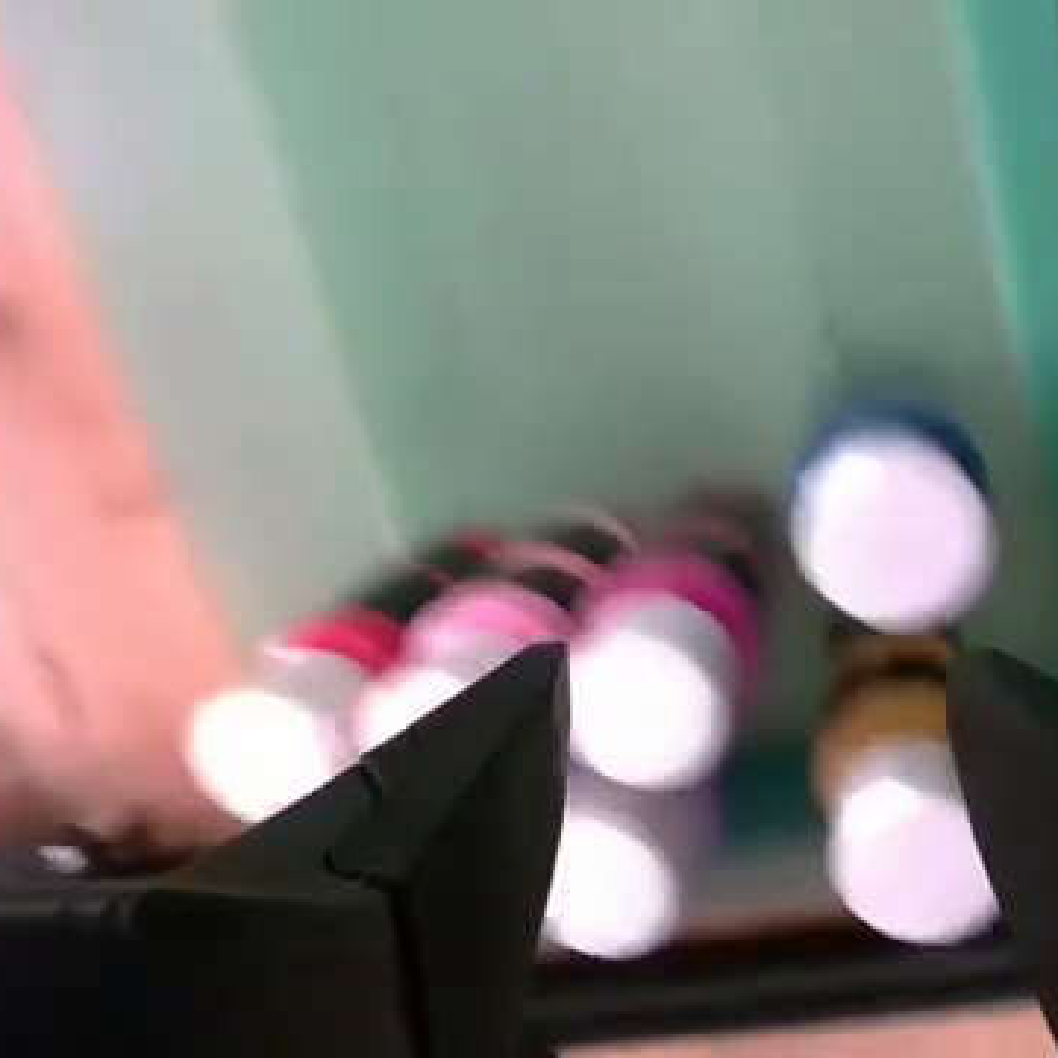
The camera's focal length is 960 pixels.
Find the true width of the white cap @ (889, 518). Use millimetres. Reply in plain English. Answer: Around 32 mm, I'd say.
nearer the camera? the white cap @ (889, 518) or the bottle @ (268, 733)
Reply in plain English. Answer: The white cap.
